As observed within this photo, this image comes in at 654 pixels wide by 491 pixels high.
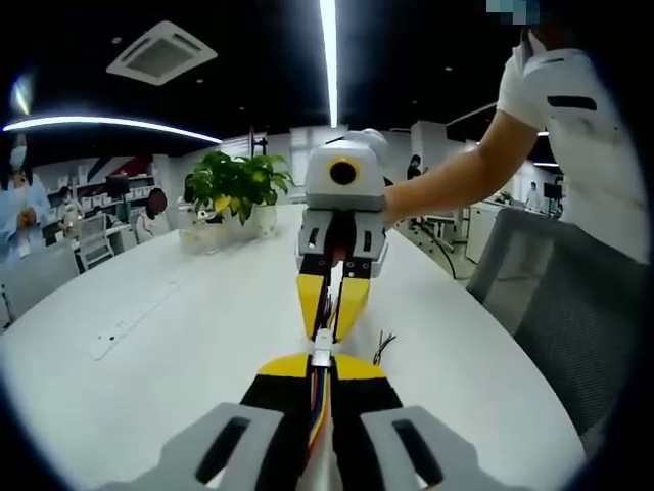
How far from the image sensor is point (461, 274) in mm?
2243

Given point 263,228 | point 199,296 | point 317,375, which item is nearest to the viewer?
point 317,375

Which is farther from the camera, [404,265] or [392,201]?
[404,265]

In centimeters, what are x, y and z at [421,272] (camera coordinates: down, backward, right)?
(3.9, -42.6, 20.5)

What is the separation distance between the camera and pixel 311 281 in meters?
0.16

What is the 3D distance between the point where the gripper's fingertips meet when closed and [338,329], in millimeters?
20

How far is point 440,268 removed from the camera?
1.445ft

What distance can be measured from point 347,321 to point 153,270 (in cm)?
59.7

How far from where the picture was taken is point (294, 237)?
724 mm

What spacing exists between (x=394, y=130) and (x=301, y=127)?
8.510 feet

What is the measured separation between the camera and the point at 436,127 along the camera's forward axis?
4.17m

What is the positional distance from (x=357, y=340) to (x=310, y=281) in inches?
5.01

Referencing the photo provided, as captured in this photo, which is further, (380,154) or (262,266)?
(262,266)

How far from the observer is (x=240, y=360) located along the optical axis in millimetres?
209

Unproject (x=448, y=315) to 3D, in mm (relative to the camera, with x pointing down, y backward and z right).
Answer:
(91, -274, 183)

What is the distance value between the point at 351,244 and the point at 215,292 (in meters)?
0.29

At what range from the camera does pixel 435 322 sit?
262 mm

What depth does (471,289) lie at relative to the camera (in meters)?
0.33

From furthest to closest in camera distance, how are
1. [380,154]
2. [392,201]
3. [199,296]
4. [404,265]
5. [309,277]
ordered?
[404,265] → [199,296] → [392,201] → [380,154] → [309,277]

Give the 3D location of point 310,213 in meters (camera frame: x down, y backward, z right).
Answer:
(-0.042, -0.219, -0.015)

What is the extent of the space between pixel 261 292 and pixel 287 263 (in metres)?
0.14

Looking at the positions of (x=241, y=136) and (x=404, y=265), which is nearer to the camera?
(x=404, y=265)

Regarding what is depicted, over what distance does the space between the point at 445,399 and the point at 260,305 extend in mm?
287

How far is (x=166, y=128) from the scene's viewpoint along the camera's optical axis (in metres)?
3.17

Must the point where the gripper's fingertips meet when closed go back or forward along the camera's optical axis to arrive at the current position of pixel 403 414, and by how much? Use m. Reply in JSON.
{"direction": "back", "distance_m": 0.072}

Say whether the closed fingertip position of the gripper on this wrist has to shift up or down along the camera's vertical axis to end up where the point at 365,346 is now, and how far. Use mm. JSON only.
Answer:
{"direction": "down", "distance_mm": 57}

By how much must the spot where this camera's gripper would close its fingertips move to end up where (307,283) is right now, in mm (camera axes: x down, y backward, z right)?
(-28, -38, -11)
